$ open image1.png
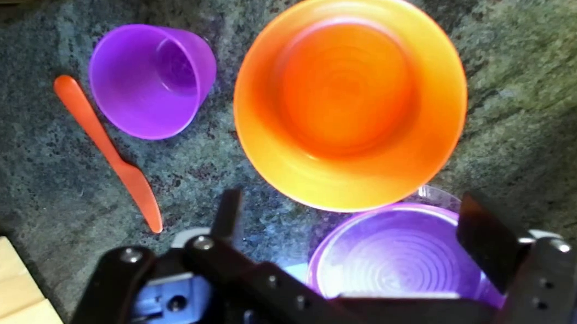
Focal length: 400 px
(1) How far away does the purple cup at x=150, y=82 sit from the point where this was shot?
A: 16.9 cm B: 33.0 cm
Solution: B: 33.0 cm
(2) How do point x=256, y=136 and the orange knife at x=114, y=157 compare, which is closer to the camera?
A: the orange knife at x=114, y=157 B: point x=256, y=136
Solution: B: point x=256, y=136
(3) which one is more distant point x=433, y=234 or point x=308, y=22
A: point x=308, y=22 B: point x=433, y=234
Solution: B: point x=433, y=234
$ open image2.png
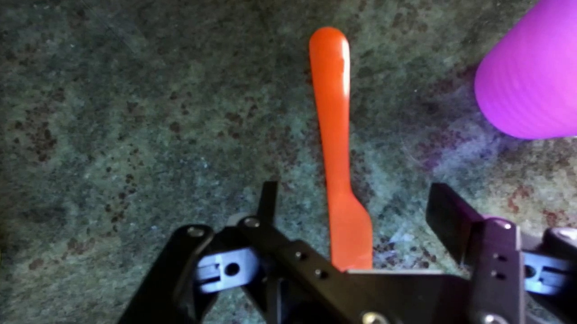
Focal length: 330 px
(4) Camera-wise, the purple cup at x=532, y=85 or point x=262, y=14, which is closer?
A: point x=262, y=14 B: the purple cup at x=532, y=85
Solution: B: the purple cup at x=532, y=85
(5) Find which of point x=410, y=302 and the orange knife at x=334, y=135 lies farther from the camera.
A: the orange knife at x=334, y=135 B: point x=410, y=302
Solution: A: the orange knife at x=334, y=135
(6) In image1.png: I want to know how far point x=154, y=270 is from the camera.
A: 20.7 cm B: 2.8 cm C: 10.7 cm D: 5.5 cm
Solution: C: 10.7 cm
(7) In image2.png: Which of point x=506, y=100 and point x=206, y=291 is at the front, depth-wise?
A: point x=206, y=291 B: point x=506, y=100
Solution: A: point x=206, y=291
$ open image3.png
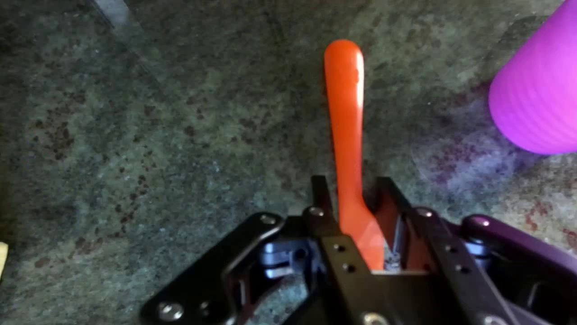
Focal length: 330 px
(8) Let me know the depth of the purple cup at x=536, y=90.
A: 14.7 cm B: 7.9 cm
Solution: A: 14.7 cm
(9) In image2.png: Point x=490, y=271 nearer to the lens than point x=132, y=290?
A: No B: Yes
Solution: B: Yes
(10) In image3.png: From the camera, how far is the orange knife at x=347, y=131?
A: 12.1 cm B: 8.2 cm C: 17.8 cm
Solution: C: 17.8 cm
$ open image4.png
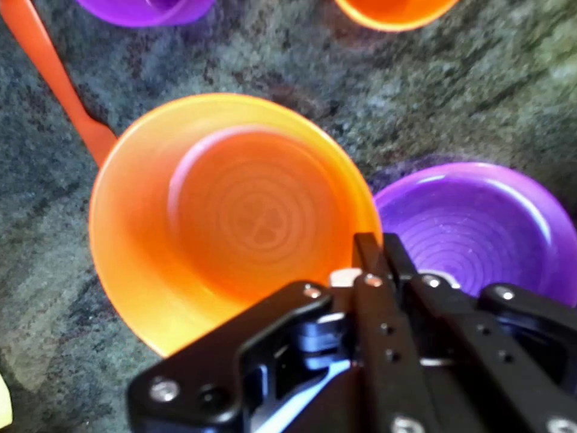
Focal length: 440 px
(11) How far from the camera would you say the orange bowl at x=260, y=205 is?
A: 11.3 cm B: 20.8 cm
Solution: B: 20.8 cm
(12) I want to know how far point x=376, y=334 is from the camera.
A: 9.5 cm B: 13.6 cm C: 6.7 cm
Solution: A: 9.5 cm
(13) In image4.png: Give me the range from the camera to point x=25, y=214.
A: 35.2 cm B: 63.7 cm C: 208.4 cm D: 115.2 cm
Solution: A: 35.2 cm
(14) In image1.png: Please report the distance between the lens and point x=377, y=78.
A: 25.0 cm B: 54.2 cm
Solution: A: 25.0 cm
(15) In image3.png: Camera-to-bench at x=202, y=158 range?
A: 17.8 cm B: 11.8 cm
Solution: A: 17.8 cm
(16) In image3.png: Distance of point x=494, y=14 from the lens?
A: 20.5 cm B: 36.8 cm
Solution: A: 20.5 cm
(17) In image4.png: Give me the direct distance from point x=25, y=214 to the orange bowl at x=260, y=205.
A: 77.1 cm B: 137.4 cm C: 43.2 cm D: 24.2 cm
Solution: D: 24.2 cm
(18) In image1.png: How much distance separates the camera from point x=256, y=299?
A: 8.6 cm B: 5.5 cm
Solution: A: 8.6 cm
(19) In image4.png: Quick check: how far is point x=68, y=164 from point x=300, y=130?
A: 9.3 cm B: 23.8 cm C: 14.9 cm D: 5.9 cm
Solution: B: 23.8 cm
